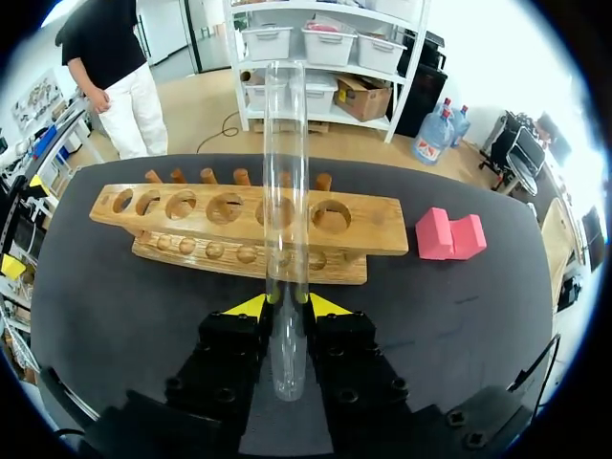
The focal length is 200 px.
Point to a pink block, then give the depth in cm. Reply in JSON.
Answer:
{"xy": [449, 236], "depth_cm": 15.5}

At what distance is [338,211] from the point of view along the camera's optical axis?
0.377 ft

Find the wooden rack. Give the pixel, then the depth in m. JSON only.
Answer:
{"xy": [240, 215], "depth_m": 0.107}

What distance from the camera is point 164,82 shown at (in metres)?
2.35

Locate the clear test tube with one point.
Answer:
(285, 191)

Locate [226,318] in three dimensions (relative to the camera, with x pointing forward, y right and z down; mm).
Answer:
(76, -29, 41)

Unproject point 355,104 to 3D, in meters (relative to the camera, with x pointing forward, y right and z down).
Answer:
(1.203, 0.432, -0.832)

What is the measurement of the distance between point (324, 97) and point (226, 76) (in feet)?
6.34

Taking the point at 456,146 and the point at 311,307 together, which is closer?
the point at 311,307

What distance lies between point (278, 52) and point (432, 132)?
3.853ft

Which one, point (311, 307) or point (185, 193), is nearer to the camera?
point (311, 307)

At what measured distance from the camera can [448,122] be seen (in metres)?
0.99

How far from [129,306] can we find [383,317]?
0.840 feet

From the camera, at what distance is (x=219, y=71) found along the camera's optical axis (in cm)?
232.6

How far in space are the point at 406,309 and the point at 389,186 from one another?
14.4 centimetres

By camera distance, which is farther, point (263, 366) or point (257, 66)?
point (257, 66)

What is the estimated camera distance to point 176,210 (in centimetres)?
11.6

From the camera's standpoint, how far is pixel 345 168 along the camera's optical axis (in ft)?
0.78

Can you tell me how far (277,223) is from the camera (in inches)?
3.65

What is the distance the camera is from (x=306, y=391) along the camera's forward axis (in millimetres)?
122
